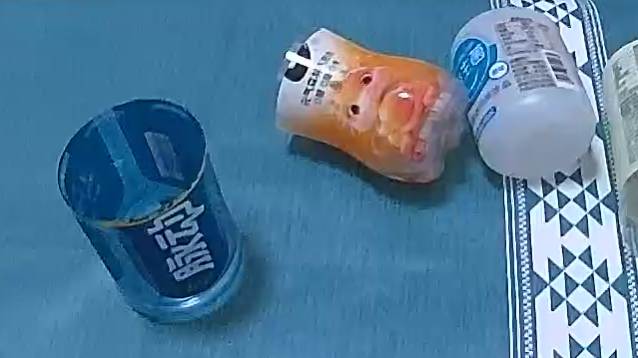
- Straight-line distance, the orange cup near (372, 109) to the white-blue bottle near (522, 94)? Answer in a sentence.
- The straight-line distance between the orange cup near (372, 109) and the white-blue bottle near (522, 94) is 72 millimetres.
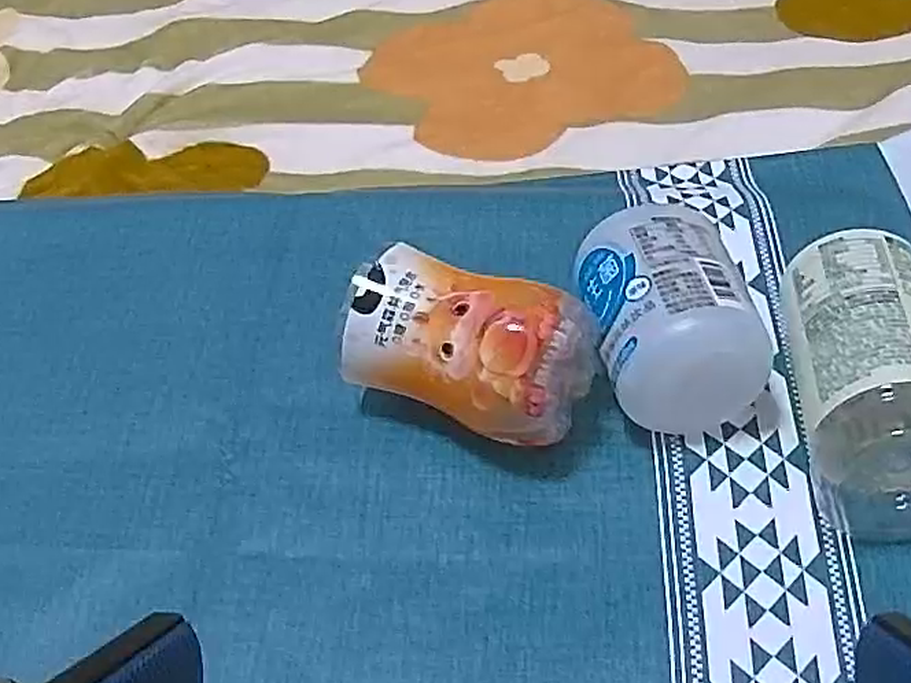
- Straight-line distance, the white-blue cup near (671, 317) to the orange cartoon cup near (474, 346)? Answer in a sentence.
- The straight-line distance between the white-blue cup near (671, 317) and the orange cartoon cup near (474, 346) is 71 millimetres.
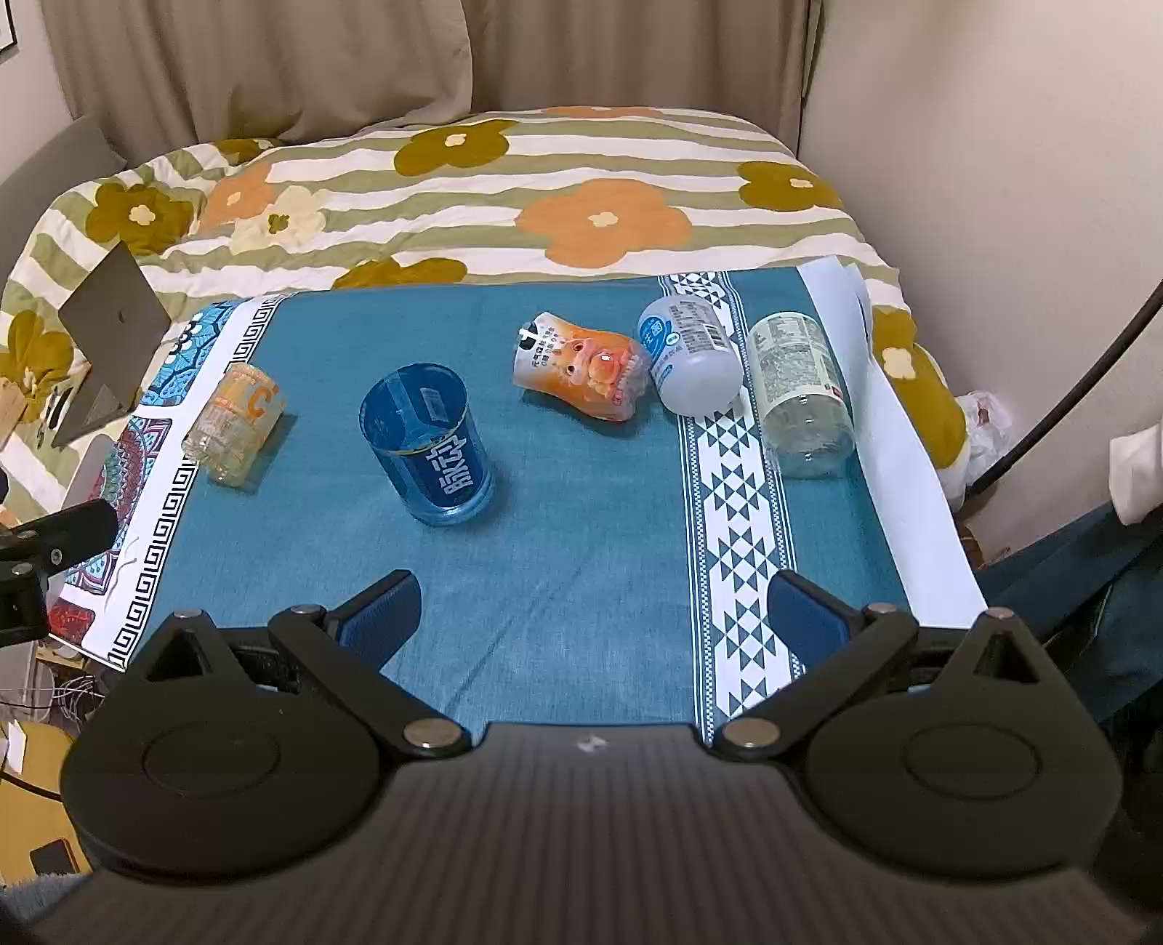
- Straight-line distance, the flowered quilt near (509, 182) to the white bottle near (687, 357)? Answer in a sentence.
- The straight-line distance between the flowered quilt near (509, 182) and the white bottle near (687, 357) is 781 millimetres.
